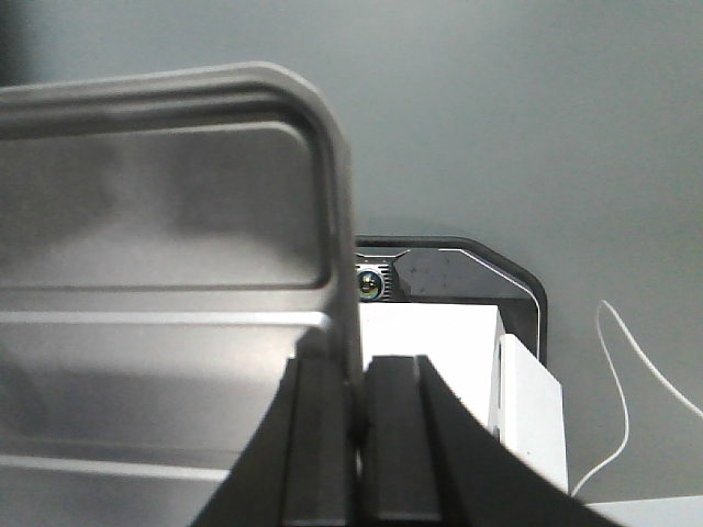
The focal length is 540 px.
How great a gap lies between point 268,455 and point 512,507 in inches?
1.48

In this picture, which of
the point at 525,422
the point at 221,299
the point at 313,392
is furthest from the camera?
the point at 525,422

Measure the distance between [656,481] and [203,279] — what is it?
1271mm

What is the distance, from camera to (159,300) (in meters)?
0.156

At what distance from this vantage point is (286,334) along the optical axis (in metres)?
0.146

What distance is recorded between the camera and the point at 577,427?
3.914ft

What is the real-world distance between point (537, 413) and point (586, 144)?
0.440m

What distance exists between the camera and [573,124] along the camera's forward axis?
86.2 centimetres

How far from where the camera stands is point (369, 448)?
0.092m

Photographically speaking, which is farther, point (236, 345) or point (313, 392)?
point (236, 345)

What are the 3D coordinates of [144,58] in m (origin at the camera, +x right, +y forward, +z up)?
(-0.515, 1.369, 0.469)

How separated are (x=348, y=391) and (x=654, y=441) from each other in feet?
3.818

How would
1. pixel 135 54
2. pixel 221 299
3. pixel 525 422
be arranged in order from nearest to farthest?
1. pixel 221 299
2. pixel 525 422
3. pixel 135 54

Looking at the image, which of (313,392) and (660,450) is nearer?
(313,392)

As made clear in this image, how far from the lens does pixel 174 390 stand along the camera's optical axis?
0.545ft

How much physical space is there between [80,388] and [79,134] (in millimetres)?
84

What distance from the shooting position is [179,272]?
0.490 ft

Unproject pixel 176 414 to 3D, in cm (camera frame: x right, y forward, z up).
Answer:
(-5.4, 16.9, -5.2)

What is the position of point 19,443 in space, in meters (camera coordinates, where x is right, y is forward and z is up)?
(-0.113, 0.187, -0.068)

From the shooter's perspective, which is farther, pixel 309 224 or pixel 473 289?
pixel 473 289

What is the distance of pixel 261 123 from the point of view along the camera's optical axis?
0.127 m

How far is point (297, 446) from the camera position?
8.9 centimetres

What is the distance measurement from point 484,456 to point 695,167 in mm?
1021
